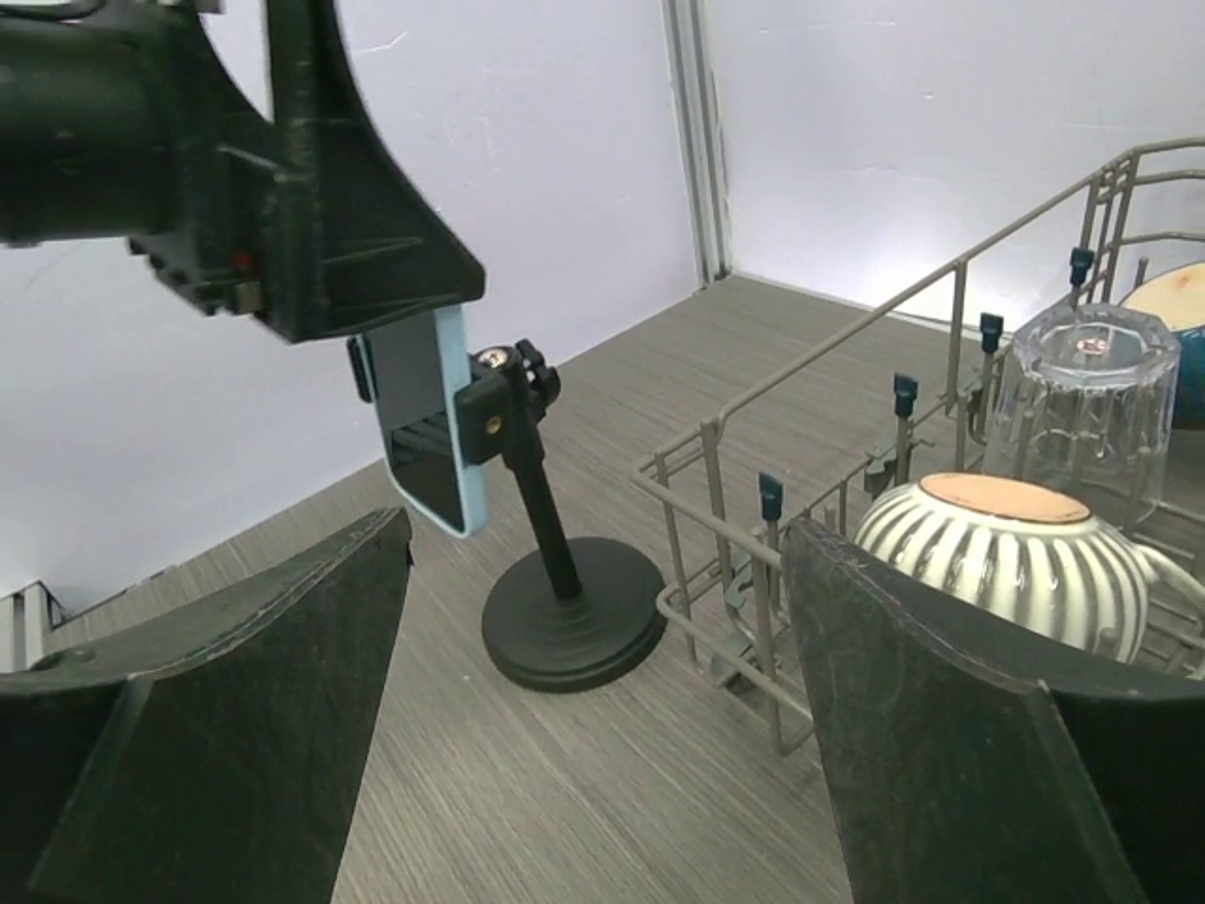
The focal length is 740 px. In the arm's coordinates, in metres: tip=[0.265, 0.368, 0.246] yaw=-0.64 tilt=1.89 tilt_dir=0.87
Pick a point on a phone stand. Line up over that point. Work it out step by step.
Phone stand: at (571, 620)
Going straight down, the gripper lands: below the picture
Gap right in the picture ≈ -0.057 m
Gap up in the picture ≈ 0.190 m
Picture right, in the arm's axes = (cos(yaw), sin(yaw)) = (cos(-0.64), sin(-0.64)) = (0.802, -0.597)
Picture up, in the arm's axes = (-sin(yaw), cos(yaw)) = (0.597, 0.802)
Move = gap right · picture right + gap up · picture up = -0.057 · (0.802, -0.597) + 0.190 · (0.597, 0.802) = (0.068, 0.186) m
Target = tip + move = (0.265, 0.368) + (0.068, 0.186) = (0.333, 0.554) m
Length of the move = √(0.068² + 0.186²) = 0.198 m
Lined up before the move (within 0.02 m)? 0.198 ≥ 0.02, so no
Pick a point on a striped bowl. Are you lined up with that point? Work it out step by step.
Striped bowl: at (1010, 547)
Going straight down, the gripper lands: below the picture
Gap right in the picture ≈ 0.121 m
Gap up in the picture ≈ 0.070 m
Picture right, in the arm's axes = (cos(yaw), sin(yaw)) = (cos(-0.64), sin(-0.64)) = (0.802, -0.597)
Picture up, in the arm's axes = (-sin(yaw), cos(yaw)) = (0.597, 0.802)
Move = gap right · picture right + gap up · picture up = 0.121 · (0.802, -0.597) + 0.070 · (0.597, 0.802) = (0.139, -0.016) m
Target = tip + move = (0.265, 0.368) + (0.139, -0.016) = (0.404, 0.352) m
Length of the move = √(0.139² + (-0.016)²) = 0.140 m
Lined up (within 0.02 m)? 0.140 ≥ 0.02, so no
